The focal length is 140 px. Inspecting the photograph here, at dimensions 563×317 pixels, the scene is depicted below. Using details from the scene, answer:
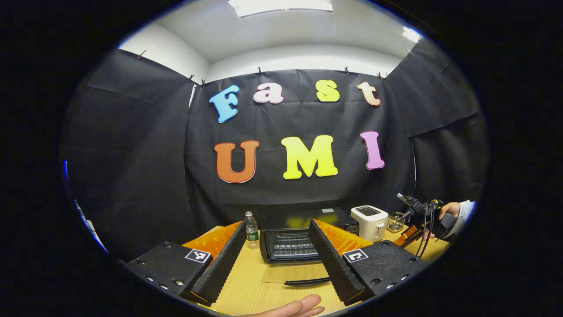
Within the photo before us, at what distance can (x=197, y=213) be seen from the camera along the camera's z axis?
2.633 ft

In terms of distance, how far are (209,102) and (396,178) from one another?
1.526 m

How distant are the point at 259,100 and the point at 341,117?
23.73 inches

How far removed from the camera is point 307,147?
0.865 meters

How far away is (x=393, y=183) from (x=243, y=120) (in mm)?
1162

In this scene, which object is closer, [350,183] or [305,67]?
[350,183]

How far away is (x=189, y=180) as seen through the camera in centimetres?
80.9

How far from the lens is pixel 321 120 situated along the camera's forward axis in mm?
885

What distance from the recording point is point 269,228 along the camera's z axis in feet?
1.292

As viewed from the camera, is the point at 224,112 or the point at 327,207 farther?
the point at 224,112

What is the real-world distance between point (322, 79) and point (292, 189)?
3.246 feet

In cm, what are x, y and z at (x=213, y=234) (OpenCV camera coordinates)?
(-6.1, 7.7, 10.4)

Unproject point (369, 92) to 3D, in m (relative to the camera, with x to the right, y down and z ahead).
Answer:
(0.732, -0.638, 0.839)

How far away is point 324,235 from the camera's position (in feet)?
0.348

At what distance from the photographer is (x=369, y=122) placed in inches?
31.97

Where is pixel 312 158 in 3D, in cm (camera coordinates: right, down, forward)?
(19.8, -2.0, 83.3)

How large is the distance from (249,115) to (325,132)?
53.3 cm

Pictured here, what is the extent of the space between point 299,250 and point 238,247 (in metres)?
0.454

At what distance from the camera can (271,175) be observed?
2.703 ft

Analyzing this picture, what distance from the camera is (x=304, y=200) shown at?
30.51 inches
